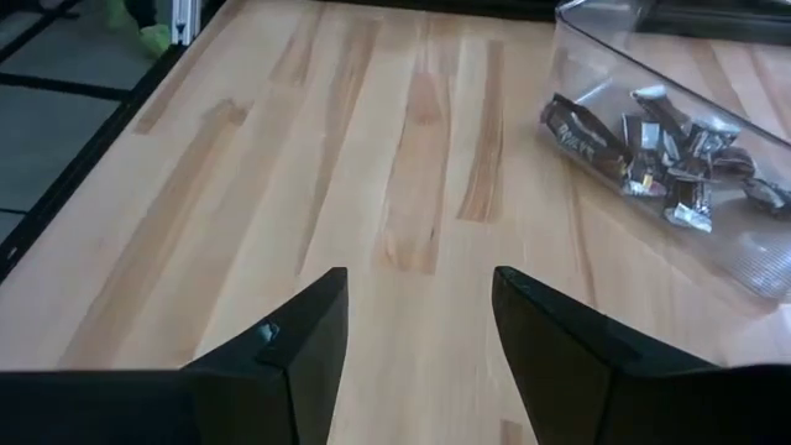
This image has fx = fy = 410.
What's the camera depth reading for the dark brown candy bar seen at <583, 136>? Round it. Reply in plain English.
As far as I can tell, the dark brown candy bar seen at <583, 136> is 31cm from the camera.
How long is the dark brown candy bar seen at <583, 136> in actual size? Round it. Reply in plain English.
Taking its longest dimension, the dark brown candy bar seen at <583, 136> measures about 8cm.
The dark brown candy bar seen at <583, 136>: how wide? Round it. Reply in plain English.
The true width of the dark brown candy bar seen at <583, 136> is 3cm.
